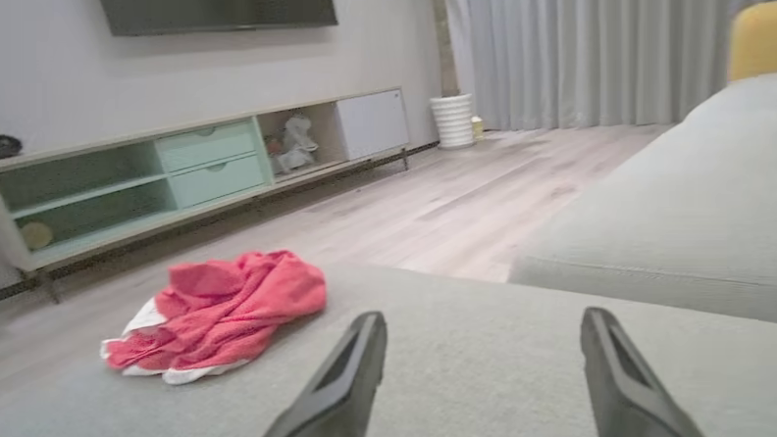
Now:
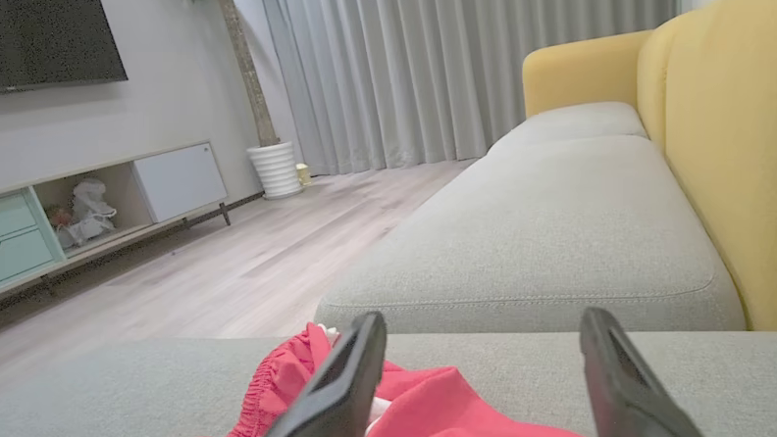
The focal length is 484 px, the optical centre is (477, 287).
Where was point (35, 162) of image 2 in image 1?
[259, 94]
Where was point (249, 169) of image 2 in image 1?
[429, 119]
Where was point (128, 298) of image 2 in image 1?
[320, 225]
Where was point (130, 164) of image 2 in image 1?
[333, 103]
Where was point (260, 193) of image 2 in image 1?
[436, 142]
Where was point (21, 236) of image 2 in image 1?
[242, 159]
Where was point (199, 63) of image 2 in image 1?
[399, 11]
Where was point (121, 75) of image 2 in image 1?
[332, 20]
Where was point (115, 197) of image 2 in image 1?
[317, 133]
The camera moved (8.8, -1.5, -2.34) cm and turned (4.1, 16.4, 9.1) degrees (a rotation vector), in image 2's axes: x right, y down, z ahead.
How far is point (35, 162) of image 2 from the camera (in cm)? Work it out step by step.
Match in image 1: (259, 94)
Lens distortion: too large to triangulate
Depth ≈ 215.0 cm
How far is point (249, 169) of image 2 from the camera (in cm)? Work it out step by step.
Match in image 1: (429, 119)
Lens distortion: small
With the camera's turn undone = (429, 119) rotated by (-4.1, -16.4, -9.1) degrees = (258, 167)
Shift in x = 258 − 249 = 9 px, too small to triangulate
Depth ≈ 347.4 cm
